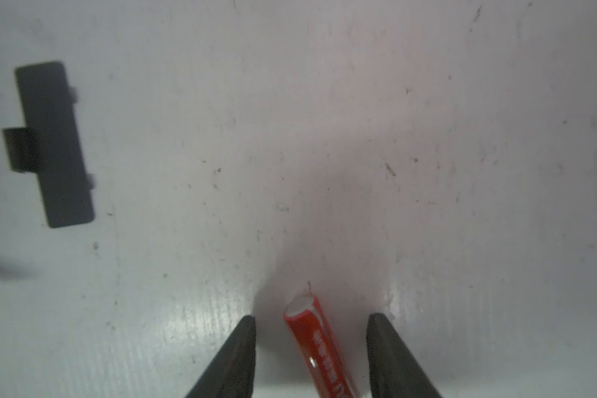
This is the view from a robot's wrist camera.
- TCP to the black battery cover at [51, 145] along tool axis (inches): 1.0
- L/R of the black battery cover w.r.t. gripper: left
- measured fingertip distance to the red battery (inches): 0.4
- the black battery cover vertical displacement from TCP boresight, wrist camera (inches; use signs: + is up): 2.3
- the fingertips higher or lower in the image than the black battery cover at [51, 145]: lower
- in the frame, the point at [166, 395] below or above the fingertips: below
